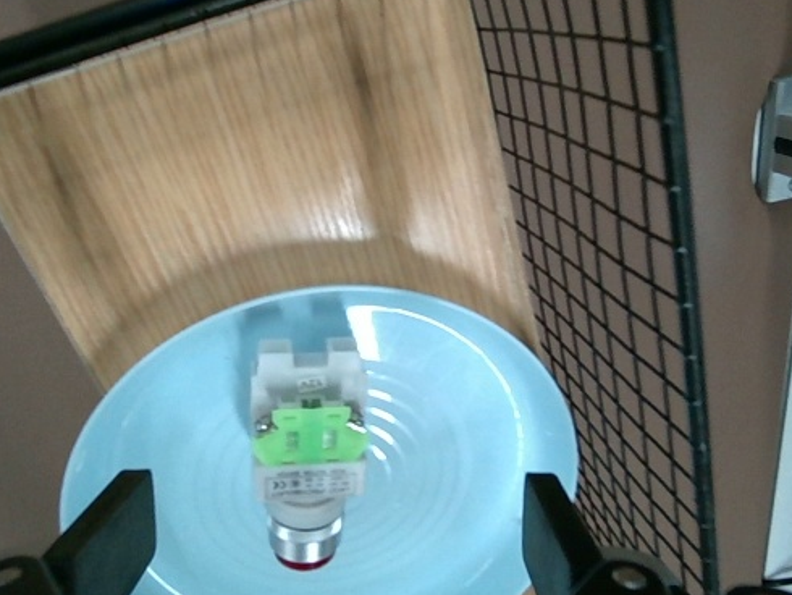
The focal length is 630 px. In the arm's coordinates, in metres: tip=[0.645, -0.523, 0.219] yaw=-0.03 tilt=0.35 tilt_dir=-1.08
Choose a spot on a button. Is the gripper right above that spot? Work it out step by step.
Button: at (311, 440)
Spot straight below the gripper: (327, 444)
Error right in the image ≈ -0.005 m
Error up in the image ≈ 0.002 m
Image right, in the arm's axes = (cos(yaw), sin(yaw)) = (cos(-0.03), sin(-0.03)) = (1.000, -0.030)
Image up, in the arm's axes = (-sin(yaw), cos(yaw)) = (0.030, 1.000)
Move = error right × image right + error up × image up = -0.005 × (1.000, -0.030) + 0.002 × (0.030, 1.000) = (-0.005, 0.002) m
New position = tip + move = (0.645, -0.523) + (-0.005, 0.002) = (0.640, -0.521) m
Length of the move = √((-0.005)² + 0.002²) = 0.005 m
Lined up (within 0.02 m)? 0.005 < 0.02, so yes
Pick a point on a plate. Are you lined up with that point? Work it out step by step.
Plate: at (479, 409)
Spot straight below the gripper: (327, 444)
Error right in the image ≈ 0.059 m
Error up in the image ≈ -0.017 m (as if seen from straight overhead; perspective puts the point's pixel above the landing spot)
Image right, in the arm's axes = (cos(yaw), sin(yaw)) = (cos(-0.03), sin(-0.03)) = (1.000, -0.030)
Image up, in the arm's axes = (-sin(yaw), cos(yaw)) = (0.030, 1.000)
Move = error right × image right + error up × image up = 0.059 × (1.000, -0.030) + (-0.017) × (0.030, 1.000) = (0.058, -0.019) m
New position = tip + move = (0.645, -0.523) + (0.058, -0.019) = (0.703, -0.542) m
Length of the move = √(0.058² + (-0.019)²) = 0.061 m
Lined up (within 0.02 m)? 0.061 ≥ 0.02, so no
